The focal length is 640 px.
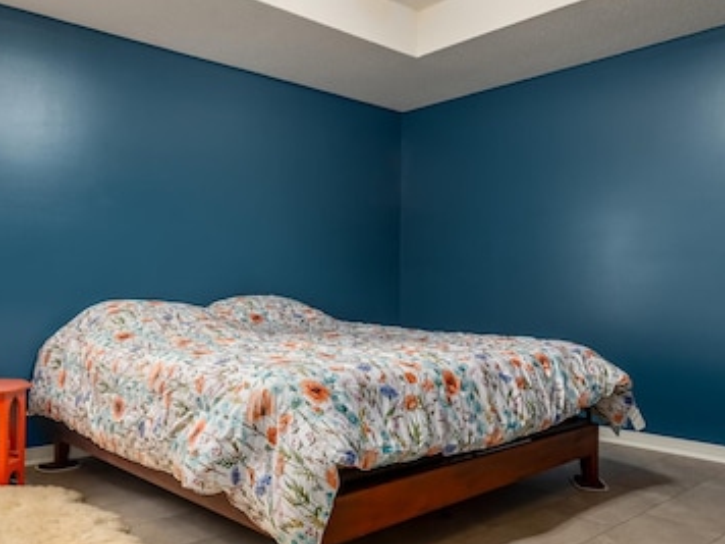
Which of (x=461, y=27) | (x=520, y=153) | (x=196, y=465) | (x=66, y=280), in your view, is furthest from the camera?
(x=520, y=153)

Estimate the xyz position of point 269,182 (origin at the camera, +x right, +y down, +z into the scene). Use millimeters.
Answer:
(-659, -619, 4466)

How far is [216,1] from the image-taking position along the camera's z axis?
3.25 metres

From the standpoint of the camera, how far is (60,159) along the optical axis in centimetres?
337

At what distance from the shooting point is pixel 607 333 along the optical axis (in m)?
4.35

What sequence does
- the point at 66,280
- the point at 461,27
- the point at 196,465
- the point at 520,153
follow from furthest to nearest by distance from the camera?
the point at 520,153, the point at 461,27, the point at 66,280, the point at 196,465

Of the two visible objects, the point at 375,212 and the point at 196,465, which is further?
the point at 375,212

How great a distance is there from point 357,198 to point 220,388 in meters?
3.20

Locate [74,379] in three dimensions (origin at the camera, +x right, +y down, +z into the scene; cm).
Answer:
(-138, 52, 290)

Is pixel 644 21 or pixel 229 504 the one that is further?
pixel 644 21

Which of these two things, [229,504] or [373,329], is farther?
[373,329]

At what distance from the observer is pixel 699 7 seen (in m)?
3.69

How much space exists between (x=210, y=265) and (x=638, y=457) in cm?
276

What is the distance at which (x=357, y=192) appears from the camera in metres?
5.11

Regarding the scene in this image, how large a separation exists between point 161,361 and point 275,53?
2365 millimetres

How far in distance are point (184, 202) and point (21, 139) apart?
1.03 m

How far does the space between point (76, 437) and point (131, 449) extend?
2.45 ft

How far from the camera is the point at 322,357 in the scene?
236cm

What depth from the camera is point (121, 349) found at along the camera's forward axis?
273 centimetres

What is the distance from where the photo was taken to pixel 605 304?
14.3 feet

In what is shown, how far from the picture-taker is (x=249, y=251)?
4319mm

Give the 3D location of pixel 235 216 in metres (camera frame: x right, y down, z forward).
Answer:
(-0.86, -0.36, 4.23)

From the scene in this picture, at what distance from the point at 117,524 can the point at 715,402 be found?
3.32m
